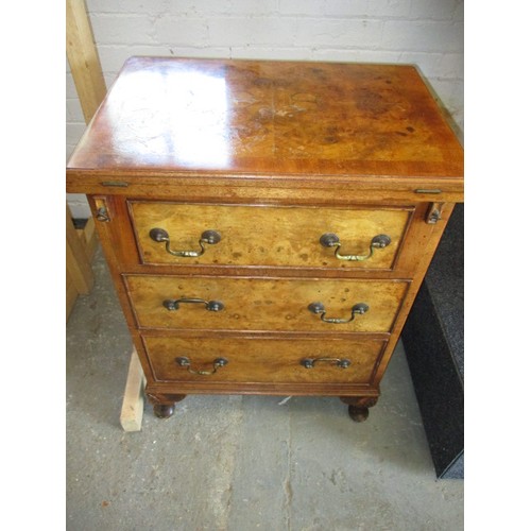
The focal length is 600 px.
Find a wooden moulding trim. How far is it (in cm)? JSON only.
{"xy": [261, 186], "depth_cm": 87.0}
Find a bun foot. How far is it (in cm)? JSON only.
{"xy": [164, 404], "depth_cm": 126.7}
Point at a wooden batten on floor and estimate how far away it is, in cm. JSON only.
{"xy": [133, 396], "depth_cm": 128.7}
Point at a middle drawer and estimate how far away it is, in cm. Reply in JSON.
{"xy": [264, 303], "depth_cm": 103.6}
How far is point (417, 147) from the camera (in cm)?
91.5
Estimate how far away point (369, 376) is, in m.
1.18
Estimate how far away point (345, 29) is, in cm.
126.0
